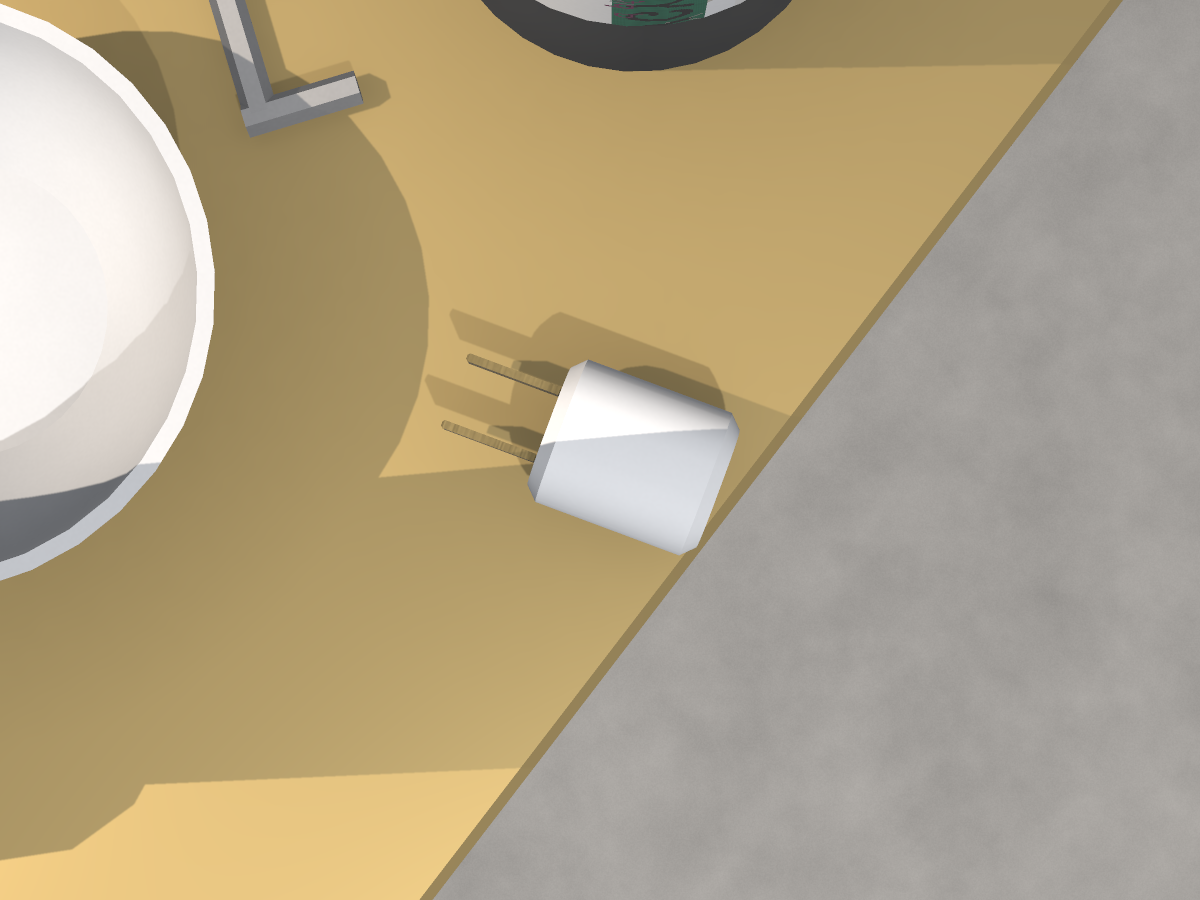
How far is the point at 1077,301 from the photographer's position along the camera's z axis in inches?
49.01

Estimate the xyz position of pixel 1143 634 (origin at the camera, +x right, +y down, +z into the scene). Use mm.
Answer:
(271, 92, 1238)

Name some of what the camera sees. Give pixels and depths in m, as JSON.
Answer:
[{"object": "plug", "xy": [624, 454], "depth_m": 0.434}]

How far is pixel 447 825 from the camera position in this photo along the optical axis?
17.82 inches

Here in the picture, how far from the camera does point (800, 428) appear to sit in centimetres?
124.2

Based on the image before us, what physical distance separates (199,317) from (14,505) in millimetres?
53

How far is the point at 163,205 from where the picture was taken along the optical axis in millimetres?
436

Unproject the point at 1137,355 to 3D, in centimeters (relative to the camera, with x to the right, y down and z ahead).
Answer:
(26.9, -4.7, 124.4)

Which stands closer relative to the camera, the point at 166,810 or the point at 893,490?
the point at 166,810

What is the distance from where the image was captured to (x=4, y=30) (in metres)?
0.426

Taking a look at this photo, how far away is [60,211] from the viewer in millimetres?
453

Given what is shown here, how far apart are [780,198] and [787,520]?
2.590 feet

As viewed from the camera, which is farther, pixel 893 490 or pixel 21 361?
pixel 893 490

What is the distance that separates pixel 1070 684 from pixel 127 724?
2.787 feet

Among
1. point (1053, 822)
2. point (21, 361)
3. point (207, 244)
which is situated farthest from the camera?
point (1053, 822)

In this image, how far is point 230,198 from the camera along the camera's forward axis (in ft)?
1.500

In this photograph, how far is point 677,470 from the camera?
1.423ft

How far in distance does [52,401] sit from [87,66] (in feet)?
0.213
